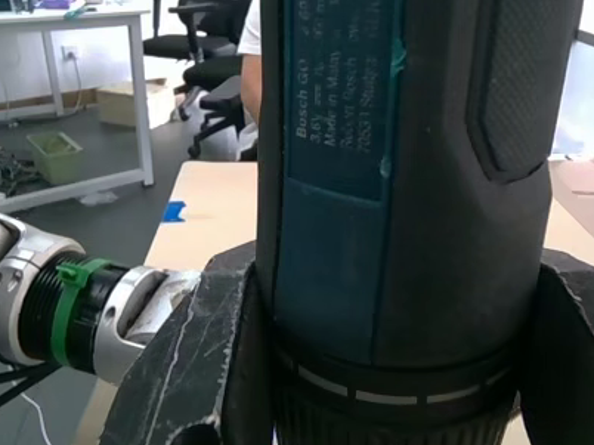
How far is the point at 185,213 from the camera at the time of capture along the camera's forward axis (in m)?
0.55

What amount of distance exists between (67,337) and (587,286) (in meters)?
0.26

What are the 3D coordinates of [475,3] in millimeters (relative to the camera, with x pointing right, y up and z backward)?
(17, 21, -54)

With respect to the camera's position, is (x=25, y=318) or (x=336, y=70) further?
(x=25, y=318)

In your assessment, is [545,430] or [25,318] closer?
[545,430]

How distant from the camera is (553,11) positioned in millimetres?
57

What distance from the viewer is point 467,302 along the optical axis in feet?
0.22

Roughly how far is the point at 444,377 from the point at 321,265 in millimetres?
21

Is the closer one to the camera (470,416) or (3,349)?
(470,416)

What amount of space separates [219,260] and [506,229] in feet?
0.14

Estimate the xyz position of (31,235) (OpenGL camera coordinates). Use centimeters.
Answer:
(-13.9, -0.6, -32.0)

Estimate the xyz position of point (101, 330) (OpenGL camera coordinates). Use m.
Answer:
(-0.089, -0.049, -0.277)

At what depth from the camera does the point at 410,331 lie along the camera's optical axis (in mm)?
68

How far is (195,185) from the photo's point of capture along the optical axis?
0.61m

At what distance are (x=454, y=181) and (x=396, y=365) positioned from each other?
24 millimetres

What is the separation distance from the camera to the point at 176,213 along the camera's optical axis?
0.55 meters

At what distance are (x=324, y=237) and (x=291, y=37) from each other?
0.074ft

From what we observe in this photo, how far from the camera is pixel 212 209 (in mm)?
559

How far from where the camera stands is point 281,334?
3.06 inches

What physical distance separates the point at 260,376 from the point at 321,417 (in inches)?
0.40

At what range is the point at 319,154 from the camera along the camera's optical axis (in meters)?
0.06
